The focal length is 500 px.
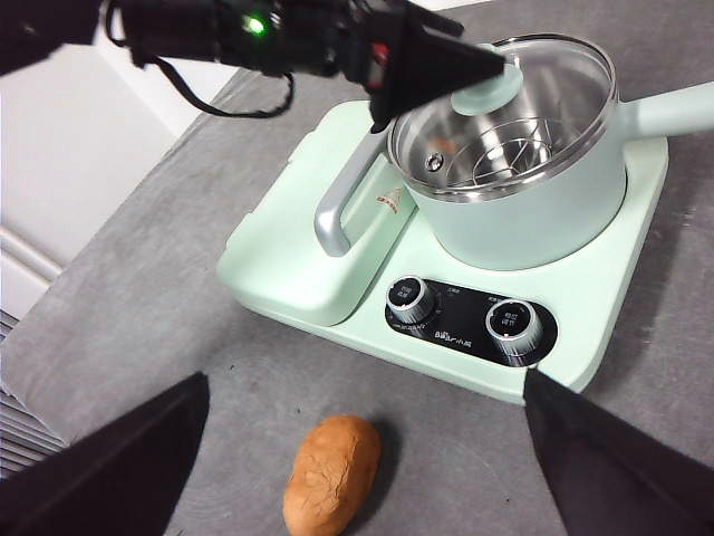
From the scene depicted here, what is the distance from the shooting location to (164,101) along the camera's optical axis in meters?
1.53

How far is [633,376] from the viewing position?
346 millimetres

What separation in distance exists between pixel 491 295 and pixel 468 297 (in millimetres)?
18

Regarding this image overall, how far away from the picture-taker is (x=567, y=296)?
1.126 feet

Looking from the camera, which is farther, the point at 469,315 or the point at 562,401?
the point at 469,315

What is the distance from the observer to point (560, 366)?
0.32 metres

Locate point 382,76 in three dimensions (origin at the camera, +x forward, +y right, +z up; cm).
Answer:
(31.1, 1.0, 11.7)

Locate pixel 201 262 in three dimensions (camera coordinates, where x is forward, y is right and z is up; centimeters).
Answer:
(67.7, -22.1, 0.5)

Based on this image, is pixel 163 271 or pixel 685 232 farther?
pixel 163 271

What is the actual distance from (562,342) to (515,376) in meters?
0.04

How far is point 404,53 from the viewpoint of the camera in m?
0.31

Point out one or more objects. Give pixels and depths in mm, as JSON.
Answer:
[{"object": "orange-brown potato", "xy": [331, 475], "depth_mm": 356}, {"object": "small steamer", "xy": [524, 213], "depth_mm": 326}]

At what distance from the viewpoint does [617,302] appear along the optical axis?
1.095ft

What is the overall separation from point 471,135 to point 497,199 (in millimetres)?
73

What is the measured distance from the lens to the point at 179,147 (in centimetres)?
94.4

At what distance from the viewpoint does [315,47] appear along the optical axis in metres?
0.30

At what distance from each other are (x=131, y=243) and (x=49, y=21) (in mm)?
575

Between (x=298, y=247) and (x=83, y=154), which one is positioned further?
(x=83, y=154)
